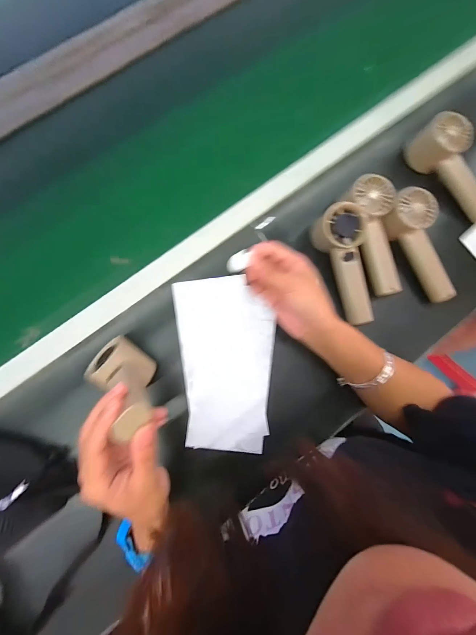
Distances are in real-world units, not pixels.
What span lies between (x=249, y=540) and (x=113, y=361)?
0.22 m

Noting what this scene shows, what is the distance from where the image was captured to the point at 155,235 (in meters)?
0.49

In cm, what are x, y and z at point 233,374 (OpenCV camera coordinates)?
(-0.7, 7.9, 39.2)

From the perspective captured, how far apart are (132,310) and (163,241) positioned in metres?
0.17

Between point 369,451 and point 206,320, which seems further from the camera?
point 206,320

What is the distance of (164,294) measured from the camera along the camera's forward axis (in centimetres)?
39.1

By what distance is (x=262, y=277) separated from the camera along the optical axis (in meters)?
0.32

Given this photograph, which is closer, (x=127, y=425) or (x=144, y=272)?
(x=127, y=425)

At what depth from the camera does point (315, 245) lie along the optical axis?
1.335 feet

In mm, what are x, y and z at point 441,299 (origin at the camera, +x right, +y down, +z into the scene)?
(287, -26, 399)

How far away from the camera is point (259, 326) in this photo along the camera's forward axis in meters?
0.39

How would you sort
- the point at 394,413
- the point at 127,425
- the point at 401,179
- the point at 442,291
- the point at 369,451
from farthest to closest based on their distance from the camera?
the point at 401,179
the point at 442,291
the point at 394,413
the point at 369,451
the point at 127,425

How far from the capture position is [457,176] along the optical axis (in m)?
0.42

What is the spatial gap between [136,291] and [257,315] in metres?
0.17

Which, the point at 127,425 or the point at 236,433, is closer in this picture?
the point at 127,425

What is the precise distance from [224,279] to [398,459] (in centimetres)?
28.0

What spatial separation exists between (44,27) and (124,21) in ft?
1.37

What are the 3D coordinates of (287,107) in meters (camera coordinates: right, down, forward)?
(0.081, -0.341, 0.459)

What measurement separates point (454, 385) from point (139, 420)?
1.17 metres

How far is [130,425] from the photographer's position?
0.23m

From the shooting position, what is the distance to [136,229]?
479 mm

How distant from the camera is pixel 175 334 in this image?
0.39 m

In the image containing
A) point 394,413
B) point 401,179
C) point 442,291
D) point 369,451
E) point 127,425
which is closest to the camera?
point 127,425
